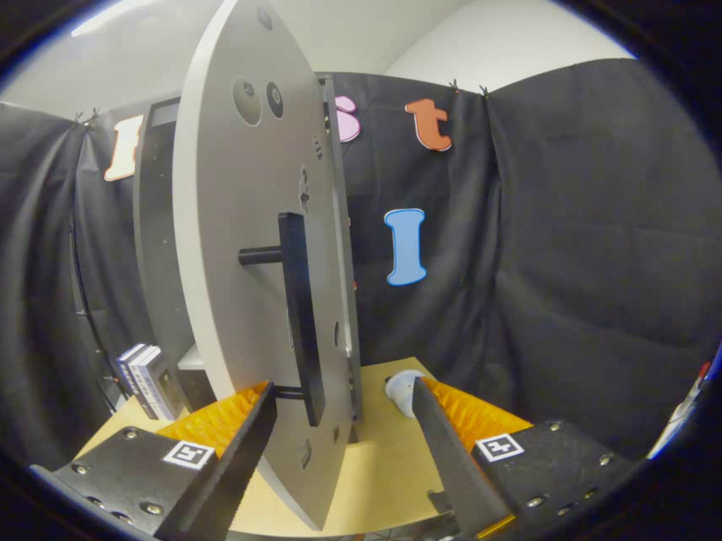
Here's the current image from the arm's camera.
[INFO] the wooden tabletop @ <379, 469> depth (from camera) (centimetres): 48.5
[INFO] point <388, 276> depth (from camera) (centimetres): 102.6
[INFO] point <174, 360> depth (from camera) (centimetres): 43.8
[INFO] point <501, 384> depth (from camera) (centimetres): 111.1
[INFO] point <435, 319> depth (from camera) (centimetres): 110.3
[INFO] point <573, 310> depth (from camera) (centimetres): 76.7
